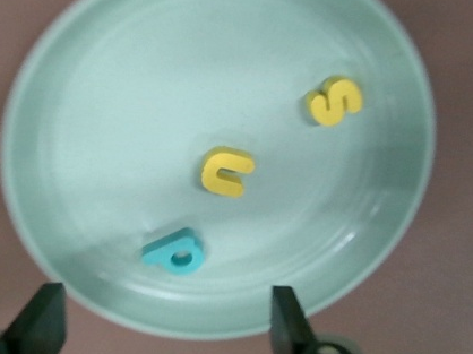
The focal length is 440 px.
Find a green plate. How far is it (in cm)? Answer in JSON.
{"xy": [62, 96], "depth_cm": 19.6}
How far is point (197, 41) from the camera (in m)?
0.197
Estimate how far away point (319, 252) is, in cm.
24.2
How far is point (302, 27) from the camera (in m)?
0.197
